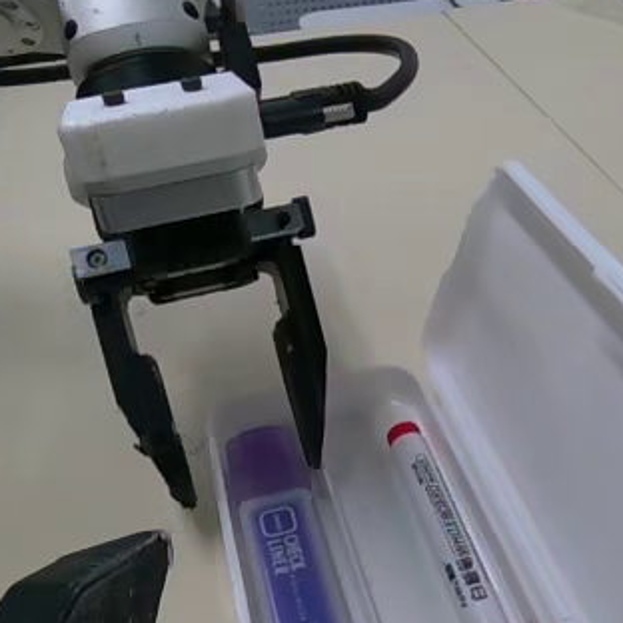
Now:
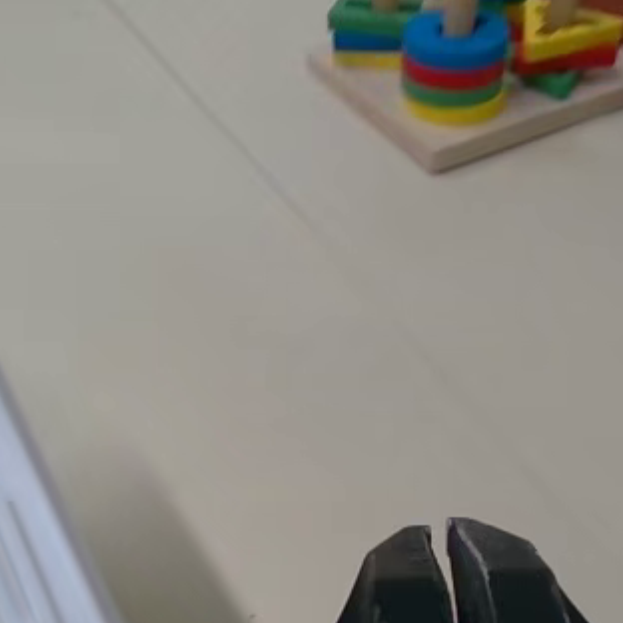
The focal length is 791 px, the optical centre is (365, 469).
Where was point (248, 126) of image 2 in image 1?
[611, 158]
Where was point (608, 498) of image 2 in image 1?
out of view
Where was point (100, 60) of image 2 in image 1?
[490, 101]
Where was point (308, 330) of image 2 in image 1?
out of view
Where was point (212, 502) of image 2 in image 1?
hidden
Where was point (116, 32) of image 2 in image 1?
[501, 83]
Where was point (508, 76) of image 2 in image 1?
out of view
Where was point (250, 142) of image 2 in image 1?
[613, 170]
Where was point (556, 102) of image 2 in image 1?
out of view
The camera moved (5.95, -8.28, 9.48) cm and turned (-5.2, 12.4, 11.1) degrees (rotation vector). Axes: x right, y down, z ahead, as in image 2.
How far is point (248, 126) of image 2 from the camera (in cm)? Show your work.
Same point in image 1: (611, 158)
Lens distortion: small
Corrected for the turn = (611, 158) rotated by (5.2, -12.4, -11.1) degrees = (369, 59)
Parallax in x = 369 − 248 = 121 px
Pixels from centre = 369 − 365 = 4 px
Depth = (focal length × move right − pixels from centre × move ahead) / parallax = (791 × 5.95 − 4 × 9.48) / 121 = (4706.45 − 37.92) / 121 = 4668.53 / 121 = 38.6 cm
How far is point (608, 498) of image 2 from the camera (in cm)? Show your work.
Same point in image 1: out of view, so can't triangulate
Estimated depth ≈ 24.3 cm
